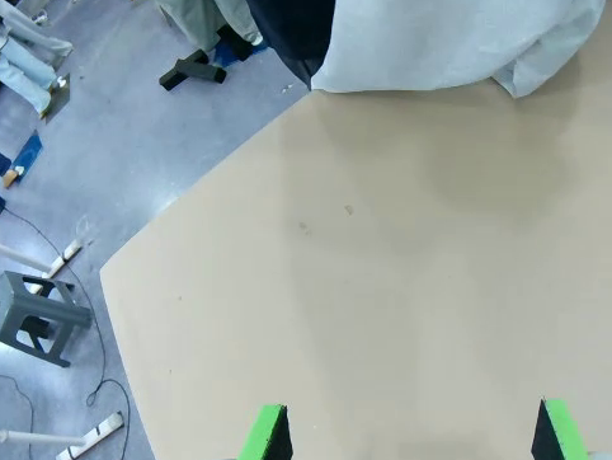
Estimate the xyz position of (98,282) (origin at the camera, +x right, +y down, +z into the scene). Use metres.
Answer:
(-0.971, 0.231, 1.987)

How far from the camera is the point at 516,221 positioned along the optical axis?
419 mm

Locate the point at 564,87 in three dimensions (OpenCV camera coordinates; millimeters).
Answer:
(285, -165, 441)

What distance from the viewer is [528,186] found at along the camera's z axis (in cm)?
42.4

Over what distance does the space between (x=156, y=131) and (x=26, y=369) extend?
1.44m

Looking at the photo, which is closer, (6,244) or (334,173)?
(334,173)

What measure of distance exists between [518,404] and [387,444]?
0.423 ft

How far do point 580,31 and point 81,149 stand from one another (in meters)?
2.62

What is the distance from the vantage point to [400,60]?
45.0 cm

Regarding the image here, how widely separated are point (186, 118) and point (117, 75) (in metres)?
0.87

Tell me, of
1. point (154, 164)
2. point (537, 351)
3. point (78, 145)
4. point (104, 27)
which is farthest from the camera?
point (104, 27)

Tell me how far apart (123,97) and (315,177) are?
7.486 feet

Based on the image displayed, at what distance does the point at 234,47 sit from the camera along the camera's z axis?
6.927 feet

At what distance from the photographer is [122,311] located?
2.014 ft

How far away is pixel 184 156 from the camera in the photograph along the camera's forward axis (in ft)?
6.54

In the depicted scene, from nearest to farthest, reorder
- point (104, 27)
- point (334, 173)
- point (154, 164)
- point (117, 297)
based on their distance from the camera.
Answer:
point (334, 173) < point (117, 297) < point (154, 164) < point (104, 27)

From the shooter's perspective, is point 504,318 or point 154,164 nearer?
point 504,318

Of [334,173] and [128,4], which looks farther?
[128,4]

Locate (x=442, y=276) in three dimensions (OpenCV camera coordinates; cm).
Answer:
(13.3, 4.4, 43.4)

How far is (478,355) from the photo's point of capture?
39.2 cm

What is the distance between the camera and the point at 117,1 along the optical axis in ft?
10.03

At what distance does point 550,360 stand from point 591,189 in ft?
0.57

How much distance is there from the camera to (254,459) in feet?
0.34
